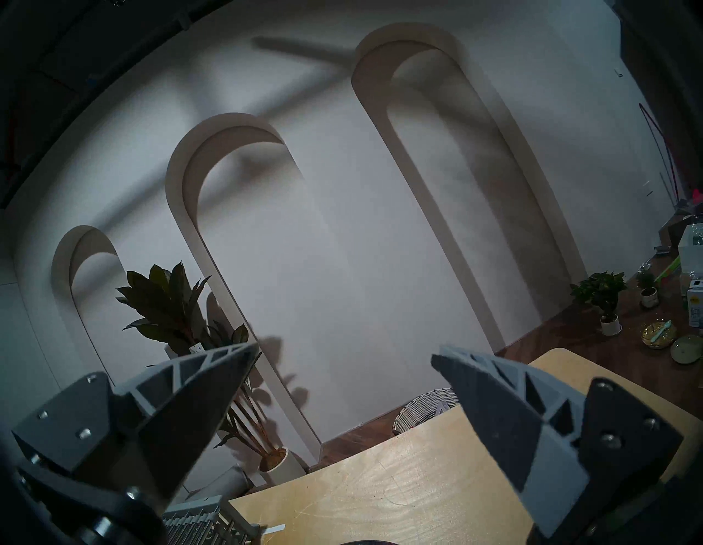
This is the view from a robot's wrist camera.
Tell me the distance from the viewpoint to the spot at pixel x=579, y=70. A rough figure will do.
140 cm.

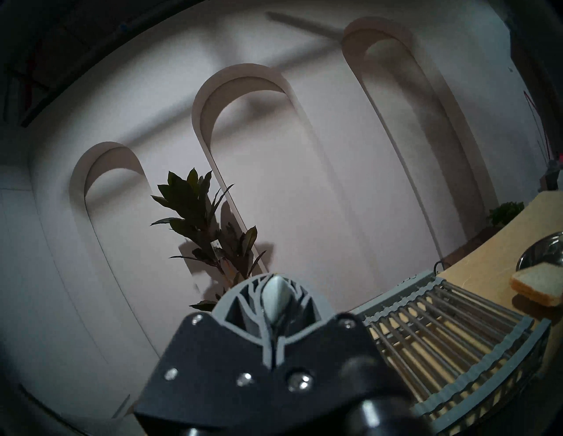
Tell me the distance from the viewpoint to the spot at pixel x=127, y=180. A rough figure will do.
173 cm.

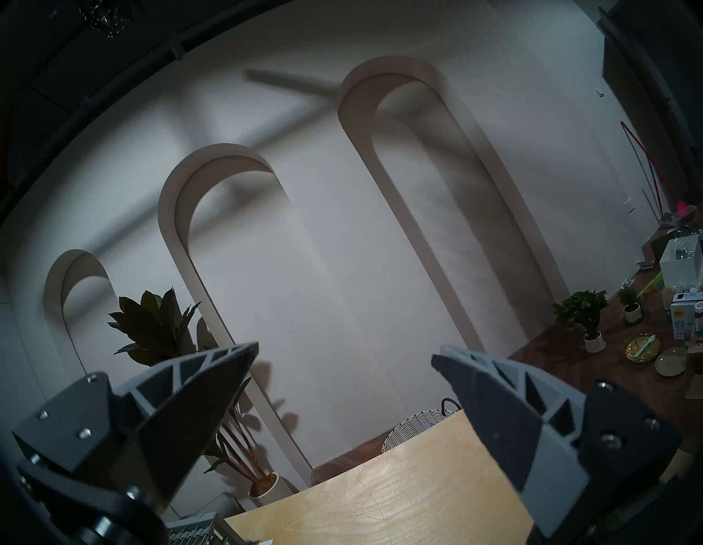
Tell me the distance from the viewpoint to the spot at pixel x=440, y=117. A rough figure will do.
179 cm.

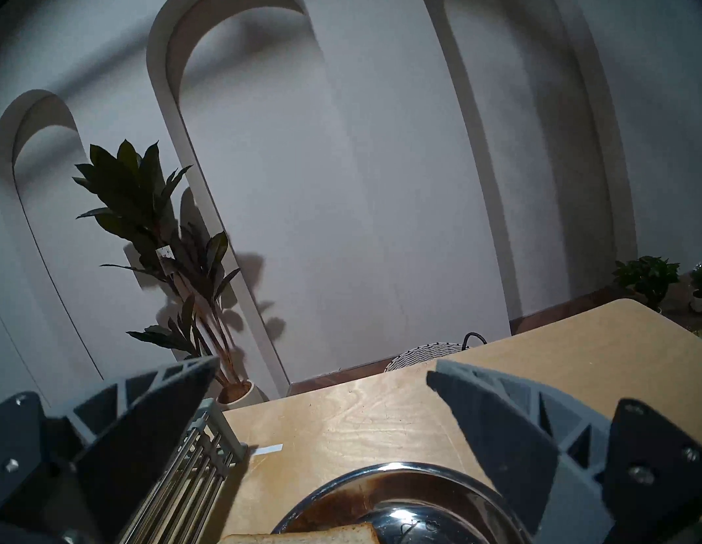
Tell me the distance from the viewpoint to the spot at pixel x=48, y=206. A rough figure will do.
163 cm.

